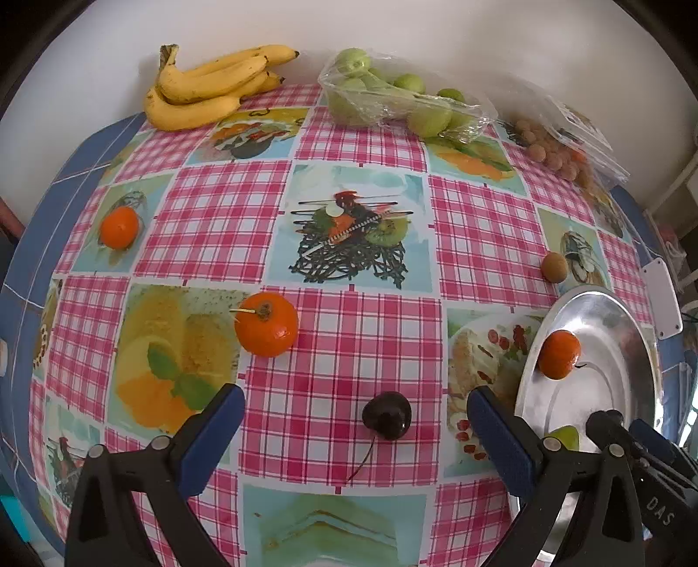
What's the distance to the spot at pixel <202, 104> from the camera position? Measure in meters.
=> 0.22 m
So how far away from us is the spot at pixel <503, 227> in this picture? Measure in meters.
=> 0.21 m
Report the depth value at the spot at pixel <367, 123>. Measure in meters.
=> 0.23 m
